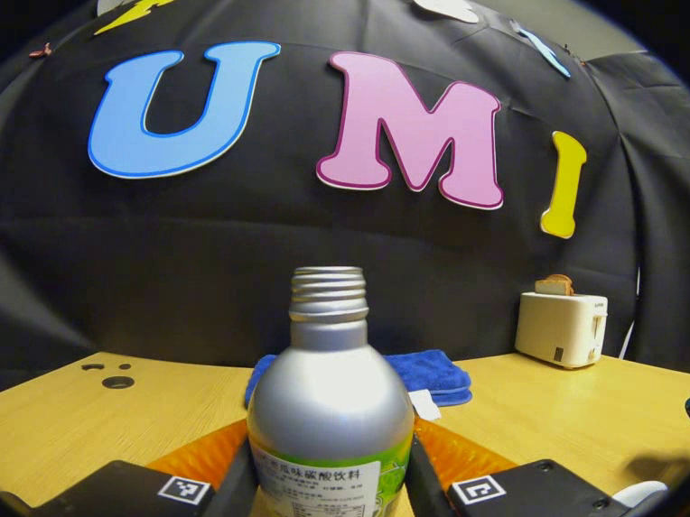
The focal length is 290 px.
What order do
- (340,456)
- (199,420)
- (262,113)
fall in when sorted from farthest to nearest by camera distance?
1. (262,113)
2. (199,420)
3. (340,456)

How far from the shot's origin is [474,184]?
1.502 feet

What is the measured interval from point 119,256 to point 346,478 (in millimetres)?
459

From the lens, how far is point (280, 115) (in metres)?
0.387

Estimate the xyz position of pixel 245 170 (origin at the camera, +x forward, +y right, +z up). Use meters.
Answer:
(0.380, -0.140, 0.147)

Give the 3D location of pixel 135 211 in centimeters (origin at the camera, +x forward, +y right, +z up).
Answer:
(35.0, -31.5, 9.1)

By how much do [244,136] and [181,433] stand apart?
1.467ft

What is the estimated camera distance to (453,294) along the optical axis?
0.470m

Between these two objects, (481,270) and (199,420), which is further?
(481,270)

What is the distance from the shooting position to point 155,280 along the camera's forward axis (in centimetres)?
36.7

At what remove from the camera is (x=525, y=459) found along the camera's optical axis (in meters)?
0.172

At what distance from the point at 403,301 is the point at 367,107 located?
364 millimetres

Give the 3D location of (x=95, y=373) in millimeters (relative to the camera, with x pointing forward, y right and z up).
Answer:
(302, -409, -199)

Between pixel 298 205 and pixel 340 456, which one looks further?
pixel 298 205

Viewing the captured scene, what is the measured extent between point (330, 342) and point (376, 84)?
0.496 metres

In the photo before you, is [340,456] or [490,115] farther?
[490,115]

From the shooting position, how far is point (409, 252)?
0.445 metres

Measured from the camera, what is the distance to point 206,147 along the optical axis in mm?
360

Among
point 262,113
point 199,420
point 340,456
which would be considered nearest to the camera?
point 340,456

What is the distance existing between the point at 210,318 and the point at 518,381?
51.0 centimetres

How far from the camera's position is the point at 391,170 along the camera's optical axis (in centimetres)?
42.5

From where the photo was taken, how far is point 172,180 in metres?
0.358

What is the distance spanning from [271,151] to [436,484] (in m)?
0.439
